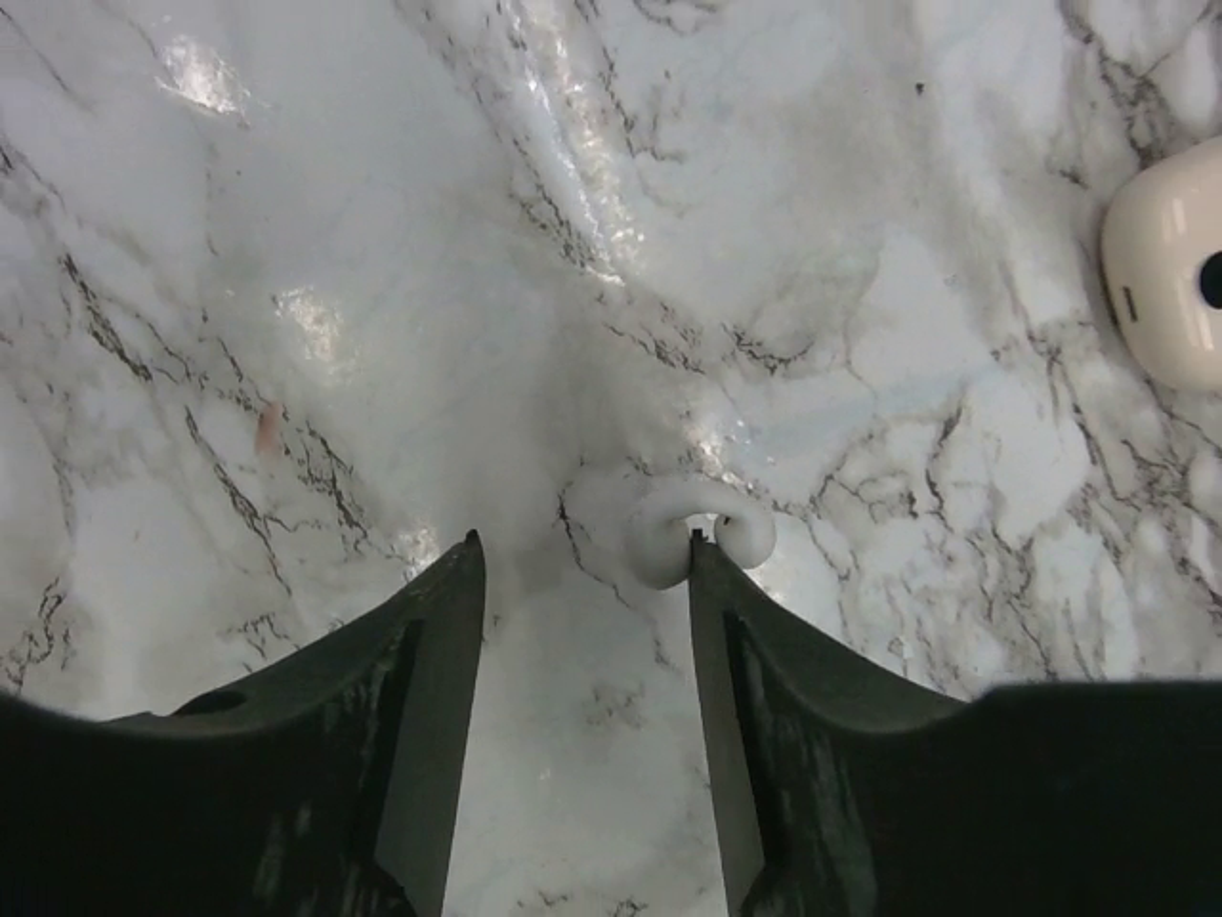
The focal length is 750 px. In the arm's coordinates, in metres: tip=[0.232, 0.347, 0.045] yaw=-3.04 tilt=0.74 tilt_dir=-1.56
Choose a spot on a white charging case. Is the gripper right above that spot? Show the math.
White charging case: at (1165, 218)
Going straight down, the gripper lands at: (579, 527)
Error right in the picture ≈ 0.125 m
Error up in the picture ≈ 0.069 m
Picture right, in the arm's axes = (cos(yaw), sin(yaw)) = (cos(-3.04), sin(-3.04)) = (-0.995, -0.101)
Picture up, in the arm's axes = (-sin(yaw), cos(yaw)) = (0.101, -0.995)
Move = error right × picture right + error up × picture up = 0.125 × (-0.995, -0.101) + 0.069 × (0.101, -0.995) = (-0.117, -0.081) m
Target = tip + move = (0.232, 0.347) + (-0.117, -0.081) = (0.115, 0.266) m
Distance to move = √((-0.117)² + (-0.081)²) = 0.142 m
Lined up (within 0.02 m)? 0.142 ≥ 0.02, so no
